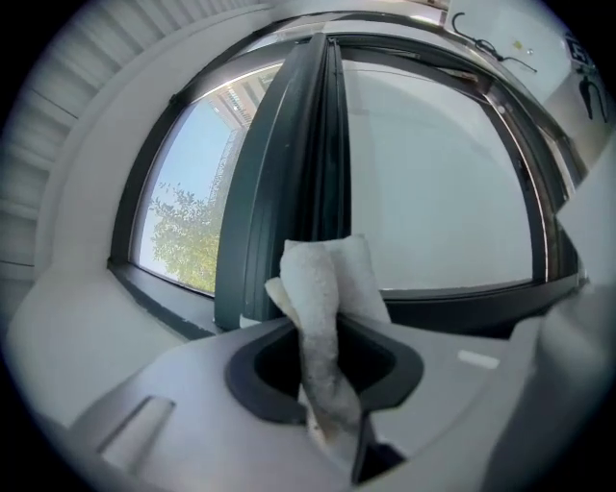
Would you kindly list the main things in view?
In view are a dark-framed window, a tree and a building outside, a whitish cloth, a grey gripper with a black opening, white walls, and some dark cable or hook-like items.
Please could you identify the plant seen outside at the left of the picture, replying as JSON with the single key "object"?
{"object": "tree"}
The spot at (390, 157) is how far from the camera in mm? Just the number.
235
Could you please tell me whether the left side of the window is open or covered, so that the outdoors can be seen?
The left side is not covered, and the outdoors can be seen through it.
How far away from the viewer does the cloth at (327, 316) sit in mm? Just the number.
89
